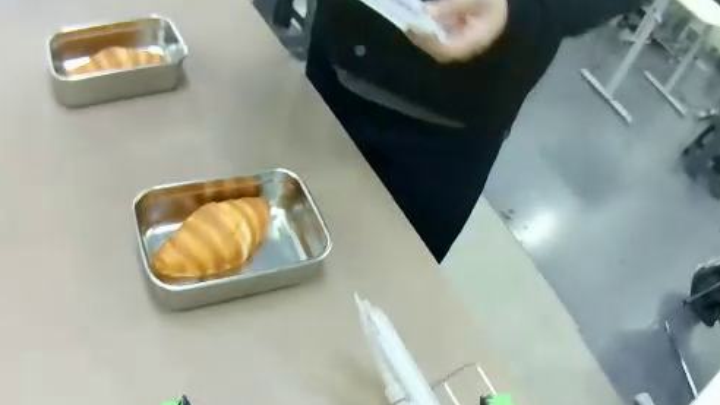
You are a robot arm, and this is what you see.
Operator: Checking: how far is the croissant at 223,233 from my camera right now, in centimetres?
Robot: 52.7 cm.
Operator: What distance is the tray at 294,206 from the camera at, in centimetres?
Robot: 59.3 cm.
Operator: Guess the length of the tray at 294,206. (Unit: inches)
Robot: 7.6 in.
